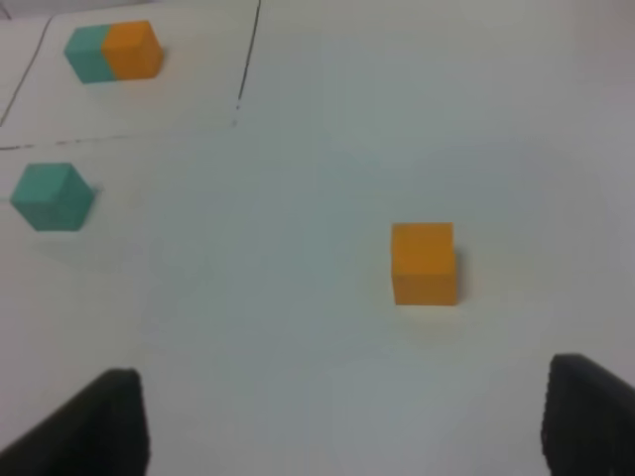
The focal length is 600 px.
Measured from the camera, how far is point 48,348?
423 mm

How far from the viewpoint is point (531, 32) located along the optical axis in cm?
56.1

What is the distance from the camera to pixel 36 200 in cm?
47.0

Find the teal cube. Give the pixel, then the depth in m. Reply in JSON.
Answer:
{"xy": [52, 196], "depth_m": 0.470}

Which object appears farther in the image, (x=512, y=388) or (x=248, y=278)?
(x=248, y=278)

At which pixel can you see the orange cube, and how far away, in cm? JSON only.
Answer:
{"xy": [424, 262], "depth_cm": 37.7}

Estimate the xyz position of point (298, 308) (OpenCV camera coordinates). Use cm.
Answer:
(-1.5, 4.8, 41.1)

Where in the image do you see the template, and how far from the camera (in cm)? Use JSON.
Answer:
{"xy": [113, 52], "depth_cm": 58.7}

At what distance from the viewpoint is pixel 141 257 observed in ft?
1.516

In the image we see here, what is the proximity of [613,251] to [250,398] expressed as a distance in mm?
255

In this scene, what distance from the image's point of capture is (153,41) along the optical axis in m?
0.608

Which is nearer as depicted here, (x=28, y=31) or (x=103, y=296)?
(x=103, y=296)

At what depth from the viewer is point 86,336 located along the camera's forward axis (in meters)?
0.424

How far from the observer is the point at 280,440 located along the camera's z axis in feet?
1.169

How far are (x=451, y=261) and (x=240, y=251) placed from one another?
0.160m

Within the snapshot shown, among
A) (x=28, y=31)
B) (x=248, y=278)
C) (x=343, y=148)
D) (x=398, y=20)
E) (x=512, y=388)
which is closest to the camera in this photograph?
(x=512, y=388)

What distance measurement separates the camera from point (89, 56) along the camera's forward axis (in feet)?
1.946

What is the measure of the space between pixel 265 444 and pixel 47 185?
10.70 inches

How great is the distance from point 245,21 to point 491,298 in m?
0.415

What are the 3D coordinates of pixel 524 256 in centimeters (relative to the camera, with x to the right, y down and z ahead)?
(13.8, 1.2, 41.0)
